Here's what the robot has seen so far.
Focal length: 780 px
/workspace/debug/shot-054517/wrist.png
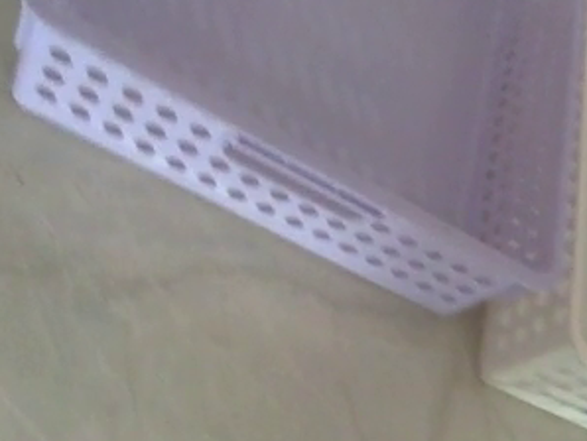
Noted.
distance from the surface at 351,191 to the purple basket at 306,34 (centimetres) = 16
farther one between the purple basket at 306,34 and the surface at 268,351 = purple basket at 306,34
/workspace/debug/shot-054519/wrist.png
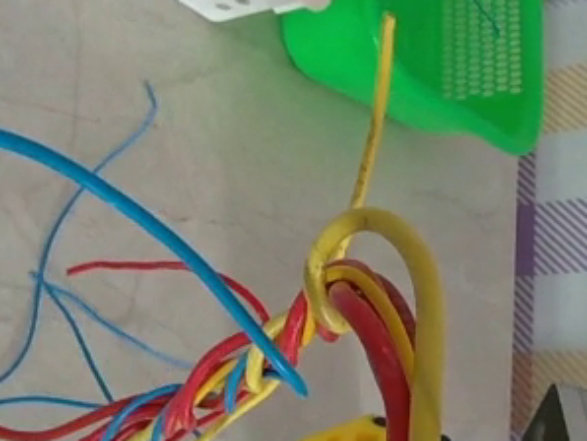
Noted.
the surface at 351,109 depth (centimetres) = 58
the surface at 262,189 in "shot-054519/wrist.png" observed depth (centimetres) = 50
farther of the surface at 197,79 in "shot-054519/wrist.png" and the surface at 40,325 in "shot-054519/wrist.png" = surface at 197,79 in "shot-054519/wrist.png"
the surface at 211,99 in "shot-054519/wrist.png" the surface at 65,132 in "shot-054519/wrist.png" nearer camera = surface at 65,132 in "shot-054519/wrist.png"
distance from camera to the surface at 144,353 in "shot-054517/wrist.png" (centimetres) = 33
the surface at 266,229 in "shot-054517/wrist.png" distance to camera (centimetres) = 38
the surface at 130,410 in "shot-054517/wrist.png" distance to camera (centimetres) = 32
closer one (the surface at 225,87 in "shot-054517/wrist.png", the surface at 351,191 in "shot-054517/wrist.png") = surface at 351,191 in "shot-054517/wrist.png"
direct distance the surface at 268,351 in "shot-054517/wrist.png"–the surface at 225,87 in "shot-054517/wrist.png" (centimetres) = 14
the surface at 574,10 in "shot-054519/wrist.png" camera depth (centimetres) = 93
